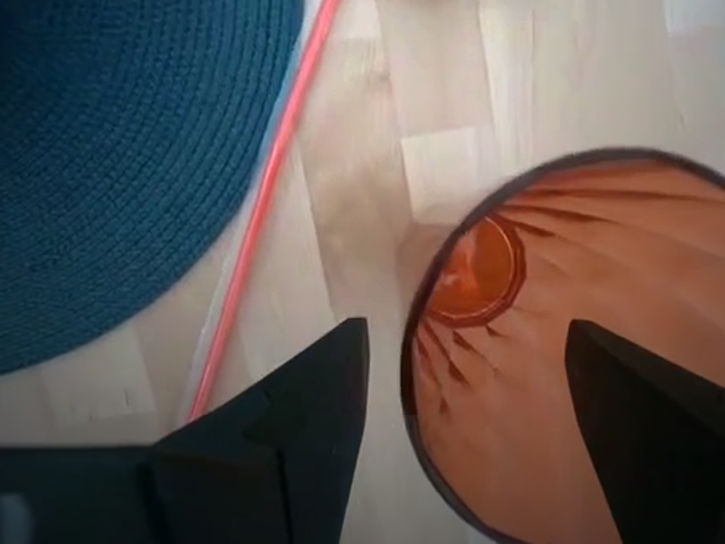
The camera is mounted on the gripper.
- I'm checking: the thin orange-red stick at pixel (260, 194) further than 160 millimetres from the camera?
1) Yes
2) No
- 1) Yes
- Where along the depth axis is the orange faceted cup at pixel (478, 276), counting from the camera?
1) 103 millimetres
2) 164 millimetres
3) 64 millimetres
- 2) 164 millimetres
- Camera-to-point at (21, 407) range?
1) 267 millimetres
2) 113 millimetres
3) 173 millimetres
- 1) 267 millimetres
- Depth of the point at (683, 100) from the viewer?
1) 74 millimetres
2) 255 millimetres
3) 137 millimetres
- 2) 255 millimetres
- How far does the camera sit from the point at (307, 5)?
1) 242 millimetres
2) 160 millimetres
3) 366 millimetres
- 1) 242 millimetres
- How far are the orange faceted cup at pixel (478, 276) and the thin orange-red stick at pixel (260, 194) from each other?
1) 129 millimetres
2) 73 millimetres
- 1) 129 millimetres
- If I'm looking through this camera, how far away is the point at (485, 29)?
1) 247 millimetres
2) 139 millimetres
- 1) 247 millimetres
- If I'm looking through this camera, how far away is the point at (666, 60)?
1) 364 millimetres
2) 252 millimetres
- 2) 252 millimetres
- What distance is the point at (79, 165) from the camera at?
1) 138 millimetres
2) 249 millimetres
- 2) 249 millimetres
